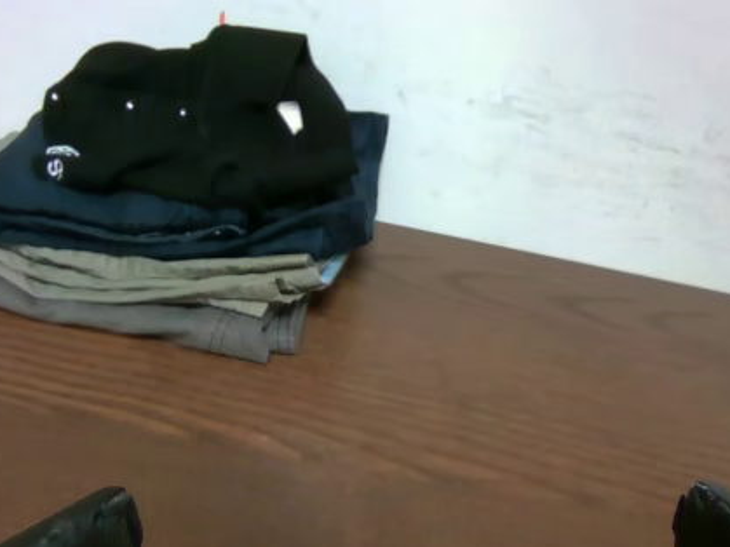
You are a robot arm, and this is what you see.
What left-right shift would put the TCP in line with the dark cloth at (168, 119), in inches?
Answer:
Maybe 6.8 inches left.
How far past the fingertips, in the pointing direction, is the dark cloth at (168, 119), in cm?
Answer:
34.9 centimeters or so.
